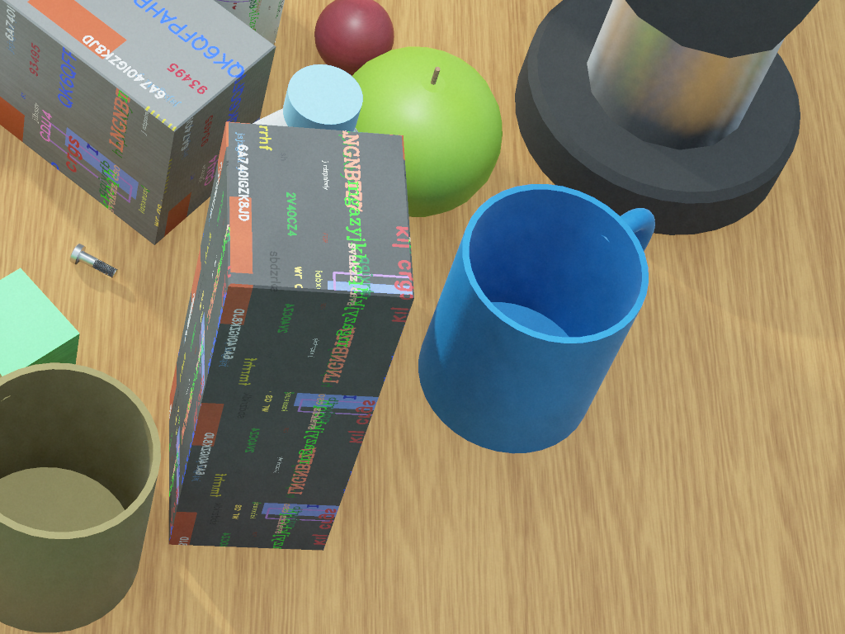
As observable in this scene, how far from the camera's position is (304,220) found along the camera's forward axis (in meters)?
0.787

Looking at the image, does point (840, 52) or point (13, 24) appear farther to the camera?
point (840, 52)

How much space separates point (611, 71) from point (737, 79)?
6.3 centimetres

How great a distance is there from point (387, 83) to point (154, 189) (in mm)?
118

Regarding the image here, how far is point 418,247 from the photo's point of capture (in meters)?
1.044

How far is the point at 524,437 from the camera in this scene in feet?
3.215

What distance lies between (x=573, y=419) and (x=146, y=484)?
224 millimetres

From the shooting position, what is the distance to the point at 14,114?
101.8 cm

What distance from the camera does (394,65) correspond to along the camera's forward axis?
1.009 m

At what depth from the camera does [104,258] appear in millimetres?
1004

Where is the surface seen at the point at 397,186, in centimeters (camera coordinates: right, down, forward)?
(-0.9, -4.8, 80.4)

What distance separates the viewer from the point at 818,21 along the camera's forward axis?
46.48 inches

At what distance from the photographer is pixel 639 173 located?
1.051 m

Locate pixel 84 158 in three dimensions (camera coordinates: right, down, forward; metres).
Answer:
(-0.156, -0.073, 1.003)

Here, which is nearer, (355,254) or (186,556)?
(355,254)

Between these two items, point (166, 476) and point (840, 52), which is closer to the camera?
point (166, 476)

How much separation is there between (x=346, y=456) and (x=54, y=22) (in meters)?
0.244
